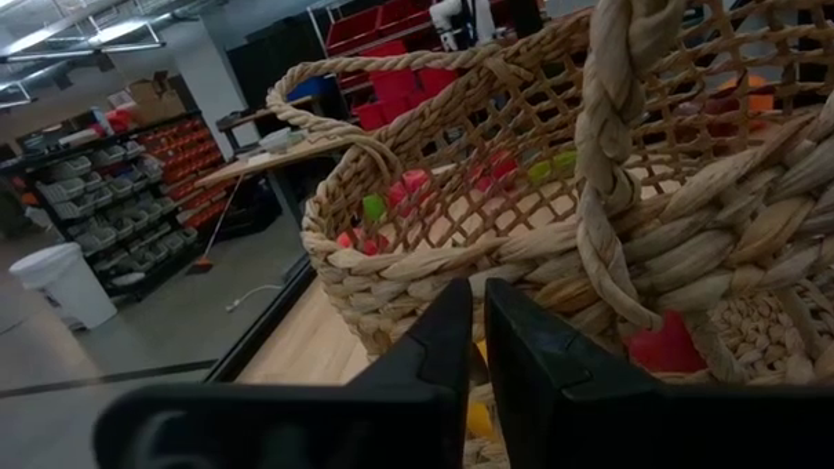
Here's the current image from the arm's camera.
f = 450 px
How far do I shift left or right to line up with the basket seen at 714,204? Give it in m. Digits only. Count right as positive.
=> +0.048
